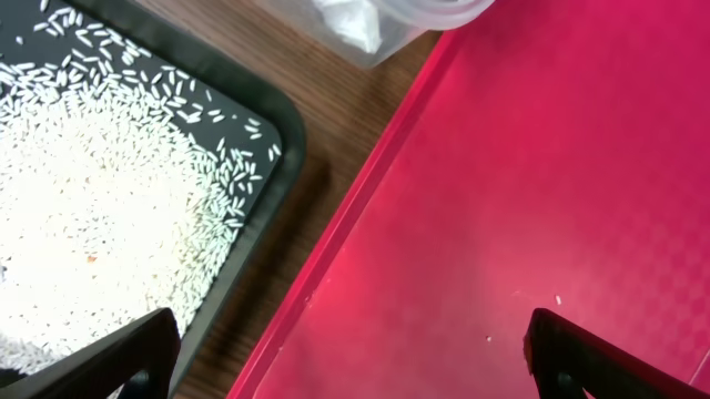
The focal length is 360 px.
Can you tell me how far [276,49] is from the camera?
0.595 feet

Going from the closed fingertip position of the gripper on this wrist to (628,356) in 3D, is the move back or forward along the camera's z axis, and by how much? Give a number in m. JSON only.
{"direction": "back", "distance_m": 0.027}

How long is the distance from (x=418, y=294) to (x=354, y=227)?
55mm

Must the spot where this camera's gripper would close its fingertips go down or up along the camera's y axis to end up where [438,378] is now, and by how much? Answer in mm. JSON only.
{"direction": "down", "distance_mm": 73}

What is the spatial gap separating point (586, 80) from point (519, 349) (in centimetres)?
17.0

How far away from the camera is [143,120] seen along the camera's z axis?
0.560 ft

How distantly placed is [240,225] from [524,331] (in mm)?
182

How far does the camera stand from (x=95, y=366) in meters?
0.066

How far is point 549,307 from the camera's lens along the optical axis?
225mm

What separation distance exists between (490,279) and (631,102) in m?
0.142

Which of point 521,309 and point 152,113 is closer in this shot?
point 152,113

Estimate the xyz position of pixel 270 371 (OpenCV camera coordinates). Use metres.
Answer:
(-0.047, 0.093, 0.195)

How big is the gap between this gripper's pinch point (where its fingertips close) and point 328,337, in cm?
11.3

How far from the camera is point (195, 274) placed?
18.2cm

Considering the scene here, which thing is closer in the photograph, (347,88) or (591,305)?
(347,88)

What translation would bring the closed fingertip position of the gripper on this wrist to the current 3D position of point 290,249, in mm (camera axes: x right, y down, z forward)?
(-34, -8, 97)

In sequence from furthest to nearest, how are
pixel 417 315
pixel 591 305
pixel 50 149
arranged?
pixel 591 305 → pixel 417 315 → pixel 50 149

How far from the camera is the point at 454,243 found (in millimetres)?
208

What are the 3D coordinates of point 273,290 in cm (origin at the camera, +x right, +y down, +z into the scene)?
(-4.4, 4.8, 19.2)

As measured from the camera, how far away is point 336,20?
0.502 feet

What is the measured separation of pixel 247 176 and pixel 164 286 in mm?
69

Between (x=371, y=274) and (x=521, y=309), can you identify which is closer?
(x=371, y=274)

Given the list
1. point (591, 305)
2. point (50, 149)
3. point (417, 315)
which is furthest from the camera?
point (591, 305)

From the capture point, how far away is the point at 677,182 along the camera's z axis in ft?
0.768

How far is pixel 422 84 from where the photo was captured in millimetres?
192

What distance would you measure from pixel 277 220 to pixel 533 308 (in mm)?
165

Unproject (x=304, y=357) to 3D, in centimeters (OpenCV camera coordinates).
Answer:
(-2.8, 8.6, 19.7)
